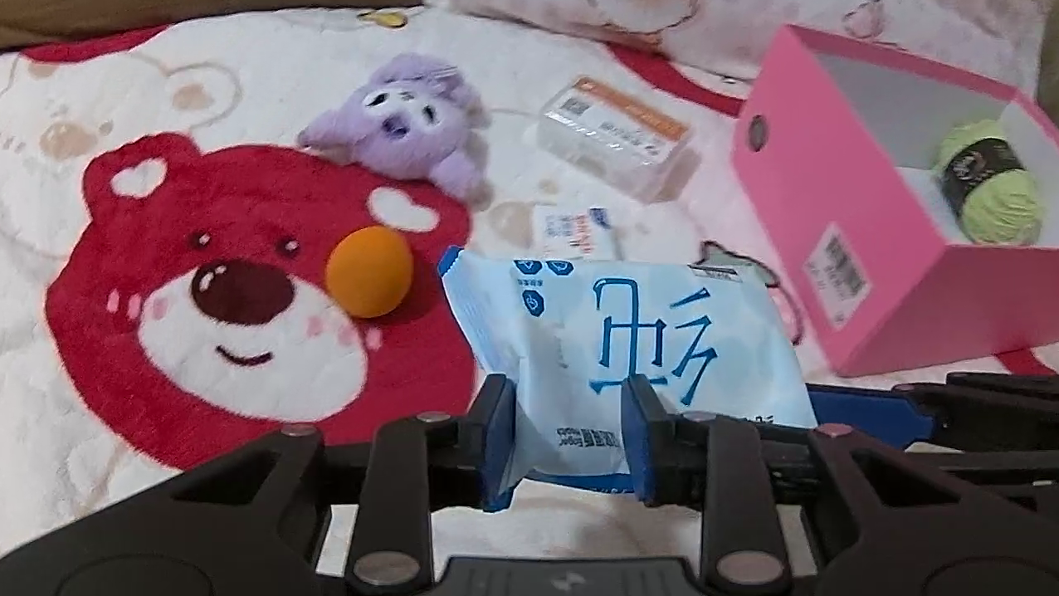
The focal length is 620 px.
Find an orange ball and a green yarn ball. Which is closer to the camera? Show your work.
Orange ball: at (370, 272), depth ≈ 27.2 cm
Green yarn ball: at (988, 184), depth ≈ 41.0 cm
Compare the depths: 27.2 < 41.0
Closer: orange ball
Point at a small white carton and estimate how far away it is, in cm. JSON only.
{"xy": [577, 229], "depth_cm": 33.5}
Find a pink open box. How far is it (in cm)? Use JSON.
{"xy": [914, 222], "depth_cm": 26.0}
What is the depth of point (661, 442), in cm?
10.4
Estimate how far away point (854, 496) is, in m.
0.07
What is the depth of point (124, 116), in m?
0.33
